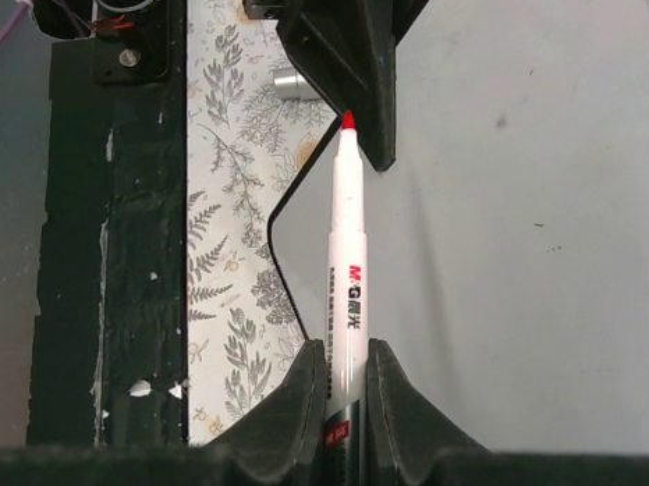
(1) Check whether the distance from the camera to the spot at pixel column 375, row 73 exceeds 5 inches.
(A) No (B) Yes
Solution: B
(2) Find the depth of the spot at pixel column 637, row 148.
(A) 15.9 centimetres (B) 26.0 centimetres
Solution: A
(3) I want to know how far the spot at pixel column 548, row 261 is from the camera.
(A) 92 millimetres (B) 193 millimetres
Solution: B
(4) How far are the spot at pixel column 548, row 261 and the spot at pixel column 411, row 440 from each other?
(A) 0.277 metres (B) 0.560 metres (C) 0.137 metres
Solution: C
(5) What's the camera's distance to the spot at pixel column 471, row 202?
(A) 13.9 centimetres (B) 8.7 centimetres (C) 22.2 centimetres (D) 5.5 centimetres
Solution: C
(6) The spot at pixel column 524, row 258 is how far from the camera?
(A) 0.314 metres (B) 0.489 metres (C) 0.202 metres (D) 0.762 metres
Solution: C
